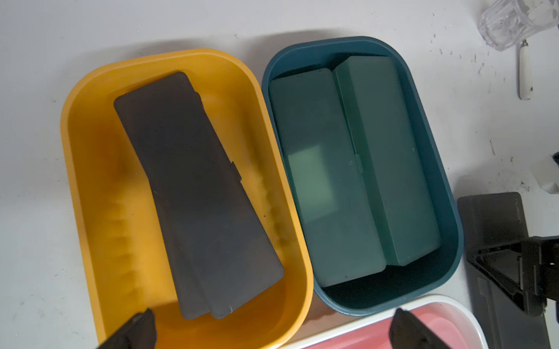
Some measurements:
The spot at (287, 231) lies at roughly twenty-three centimetres from the camera.
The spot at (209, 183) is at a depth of twenty-two centimetres.
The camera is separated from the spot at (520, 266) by twenty-five centimetres.
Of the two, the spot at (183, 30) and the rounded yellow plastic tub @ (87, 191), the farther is the spot at (183, 30).
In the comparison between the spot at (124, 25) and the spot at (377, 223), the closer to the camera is the spot at (377, 223).
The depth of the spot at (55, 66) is twenty-six centimetres.
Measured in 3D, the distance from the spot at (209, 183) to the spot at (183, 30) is nineteen centimetres.
